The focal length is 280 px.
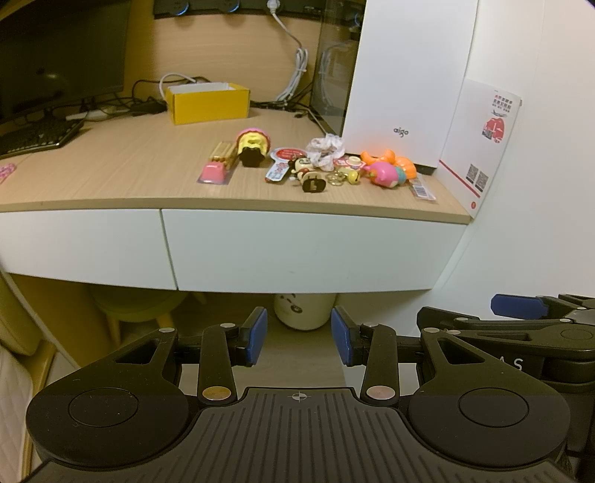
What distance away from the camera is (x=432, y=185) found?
0.45 metres

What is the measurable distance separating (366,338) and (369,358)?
2.4cm

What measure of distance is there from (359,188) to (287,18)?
0.59 metres

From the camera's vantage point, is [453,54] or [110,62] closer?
[453,54]

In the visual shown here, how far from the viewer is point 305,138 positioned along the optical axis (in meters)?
0.54

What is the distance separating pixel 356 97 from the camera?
0.39 metres

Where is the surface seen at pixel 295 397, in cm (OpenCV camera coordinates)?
(-0.1, 3.6, 6.1)

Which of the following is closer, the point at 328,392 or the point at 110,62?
the point at 328,392

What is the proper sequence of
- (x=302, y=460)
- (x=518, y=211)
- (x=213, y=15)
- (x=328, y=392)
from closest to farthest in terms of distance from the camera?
(x=302, y=460) → (x=328, y=392) → (x=518, y=211) → (x=213, y=15)

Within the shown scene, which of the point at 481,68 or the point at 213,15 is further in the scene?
the point at 213,15

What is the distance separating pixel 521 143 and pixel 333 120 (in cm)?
32.1

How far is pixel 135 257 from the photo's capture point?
0.36 m

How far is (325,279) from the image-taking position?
41.3 centimetres

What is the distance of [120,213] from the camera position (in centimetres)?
31.5

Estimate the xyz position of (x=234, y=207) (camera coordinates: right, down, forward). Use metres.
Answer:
(-0.079, -0.047, 0.335)

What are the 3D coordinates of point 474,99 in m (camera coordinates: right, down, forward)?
(0.286, -0.241, 0.349)

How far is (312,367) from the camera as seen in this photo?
3.251 feet

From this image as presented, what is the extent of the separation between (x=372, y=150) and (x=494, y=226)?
0.769 feet

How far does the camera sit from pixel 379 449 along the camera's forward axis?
0.04 meters

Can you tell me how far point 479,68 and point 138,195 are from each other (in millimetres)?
553

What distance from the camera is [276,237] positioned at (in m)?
0.36

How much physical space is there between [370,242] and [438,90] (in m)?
0.29

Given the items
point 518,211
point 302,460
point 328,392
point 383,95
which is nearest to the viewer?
point 302,460
